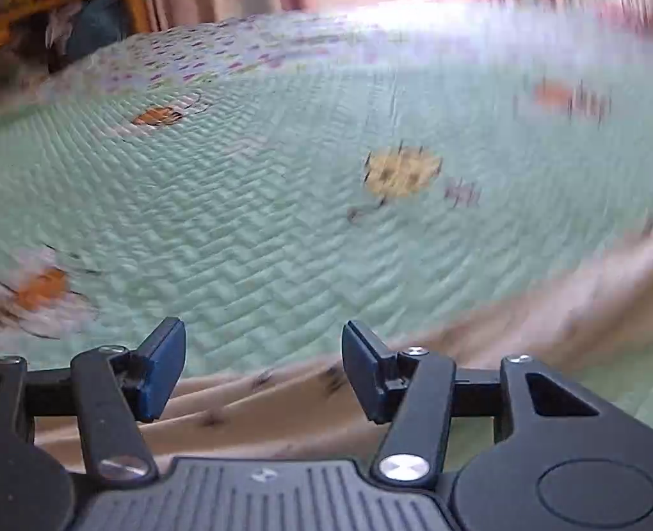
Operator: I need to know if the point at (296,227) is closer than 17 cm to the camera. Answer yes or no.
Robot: No
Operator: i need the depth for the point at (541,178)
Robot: 41.8 cm
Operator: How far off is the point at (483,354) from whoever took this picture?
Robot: 26.2 cm
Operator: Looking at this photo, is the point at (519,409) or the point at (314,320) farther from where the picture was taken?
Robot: The point at (314,320)
